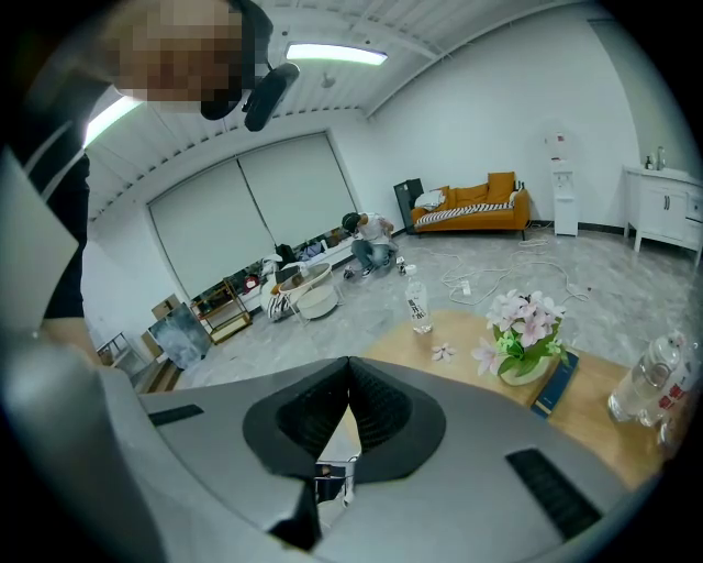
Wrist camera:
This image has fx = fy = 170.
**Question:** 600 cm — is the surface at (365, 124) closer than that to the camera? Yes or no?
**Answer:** Yes.

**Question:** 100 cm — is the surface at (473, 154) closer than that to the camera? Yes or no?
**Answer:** No.

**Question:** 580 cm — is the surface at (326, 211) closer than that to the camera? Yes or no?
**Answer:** Yes.

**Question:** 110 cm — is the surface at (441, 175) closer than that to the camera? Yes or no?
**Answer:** No.

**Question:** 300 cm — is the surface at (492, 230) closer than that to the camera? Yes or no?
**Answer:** Yes.

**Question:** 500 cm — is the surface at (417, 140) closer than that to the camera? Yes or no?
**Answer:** Yes.

